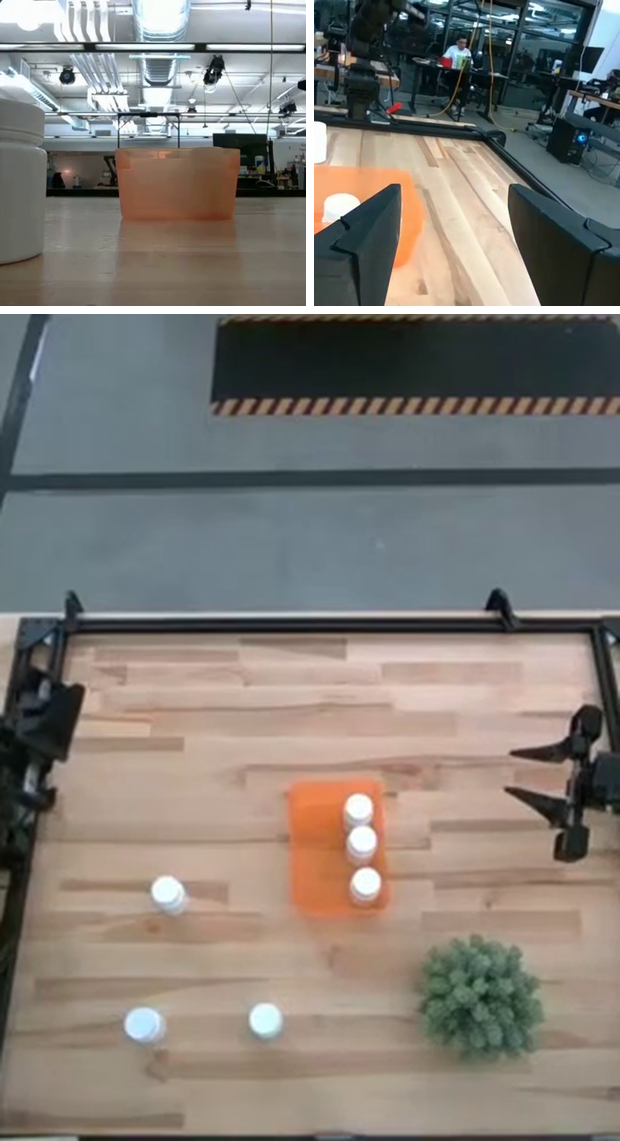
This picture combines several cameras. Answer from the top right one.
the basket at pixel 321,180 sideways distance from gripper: 16.1 centimetres left.
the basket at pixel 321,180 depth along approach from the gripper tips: 23.6 centimetres.
